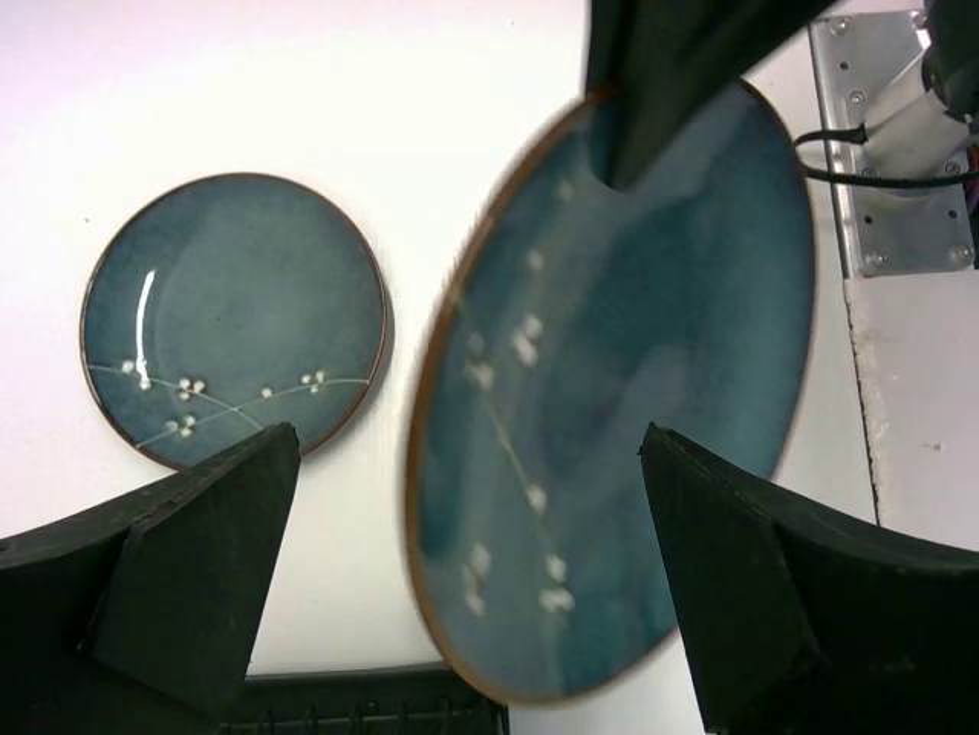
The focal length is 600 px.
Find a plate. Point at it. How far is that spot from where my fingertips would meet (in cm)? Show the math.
Where the fingertips would meet: at (468, 443), depth ≈ 14.9 cm
Plate: at (236, 307), depth ≈ 42.6 cm
Ahead = object depth - fingertip depth = 42.6 - 14.9 = 27.7 cm
Right of the fingertips ≈ -17.8 cm
Down from the fingertips ≈ -6.2 cm
Straight-line distance = √(ahead² + right² + down²) = √(27.7² + (-17.8)² + (-6.2)²) = 33.5 cm
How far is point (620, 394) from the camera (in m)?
0.211
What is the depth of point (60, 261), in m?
0.441
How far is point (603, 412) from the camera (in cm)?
20.6
